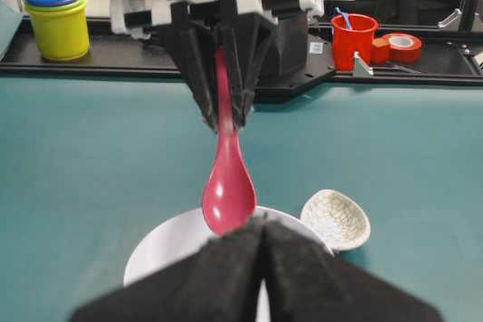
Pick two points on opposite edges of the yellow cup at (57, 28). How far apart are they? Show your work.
Actual span ≈ 7.0 cm
Edges: (34, 31), (87, 26)
Span in pixels = √((87 - 34)² + (31 - 26)²) = 53 px
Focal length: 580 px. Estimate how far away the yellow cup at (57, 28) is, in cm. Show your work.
Depth = focal length × actual span / span in pixels = 580 × 7.0 / 53 = 76.6 cm
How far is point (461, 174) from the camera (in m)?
0.61
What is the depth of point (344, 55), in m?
0.79
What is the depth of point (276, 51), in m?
0.71
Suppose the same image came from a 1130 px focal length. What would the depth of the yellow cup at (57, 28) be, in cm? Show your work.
Depth = focal length × actual span / span in pixels = 1130 × 7.0 / 53 = 149.2 cm
